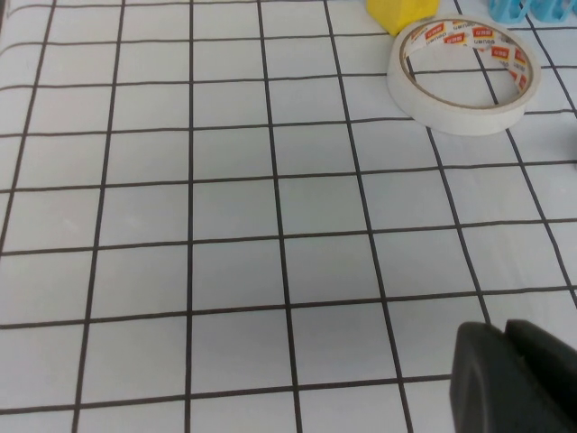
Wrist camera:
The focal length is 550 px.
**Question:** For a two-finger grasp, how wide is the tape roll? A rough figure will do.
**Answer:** I'd estimate 9 cm.

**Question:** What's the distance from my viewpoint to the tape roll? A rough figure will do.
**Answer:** Somewhere near 38 cm.

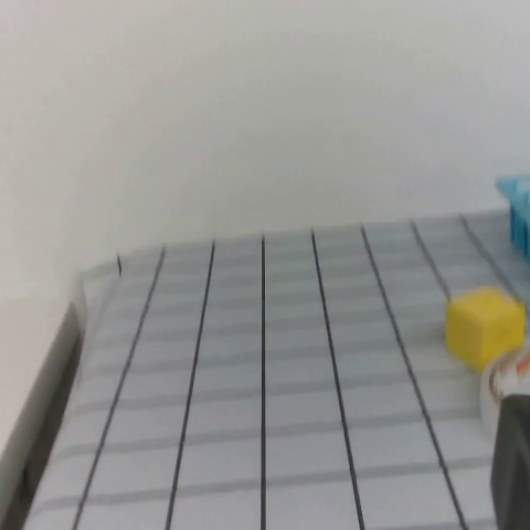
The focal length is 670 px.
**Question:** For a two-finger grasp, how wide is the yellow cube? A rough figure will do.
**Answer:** I'd estimate 6 cm.

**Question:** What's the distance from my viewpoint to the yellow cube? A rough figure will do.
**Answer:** Somewhere near 43 cm.

